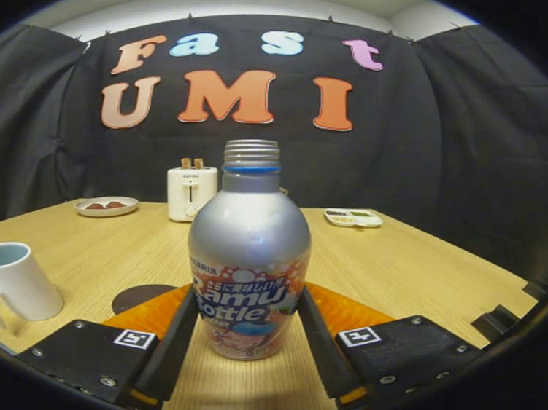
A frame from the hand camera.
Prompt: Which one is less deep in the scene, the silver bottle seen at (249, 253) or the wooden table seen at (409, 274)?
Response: Closer: the silver bottle

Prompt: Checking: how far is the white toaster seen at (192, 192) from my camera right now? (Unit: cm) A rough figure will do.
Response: Depth: 62 centimetres.

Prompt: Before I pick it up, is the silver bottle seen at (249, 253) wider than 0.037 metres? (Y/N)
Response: Y

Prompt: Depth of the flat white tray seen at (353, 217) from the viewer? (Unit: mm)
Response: It's about 624 millimetres away.

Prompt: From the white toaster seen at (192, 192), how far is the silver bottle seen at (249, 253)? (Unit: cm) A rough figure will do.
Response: They're about 54 centimetres apart.

